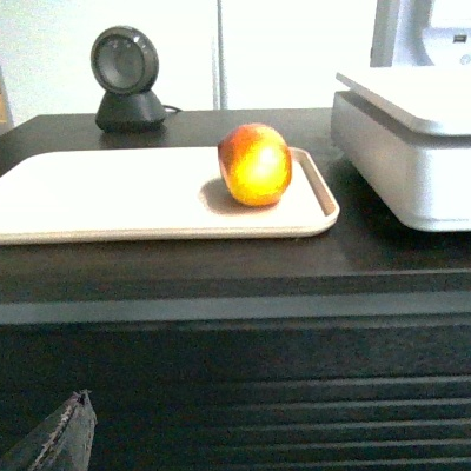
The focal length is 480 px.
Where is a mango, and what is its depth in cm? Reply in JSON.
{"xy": [253, 163], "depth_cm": 37.6}
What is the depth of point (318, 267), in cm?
31.3
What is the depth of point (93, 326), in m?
0.321
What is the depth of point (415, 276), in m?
0.304
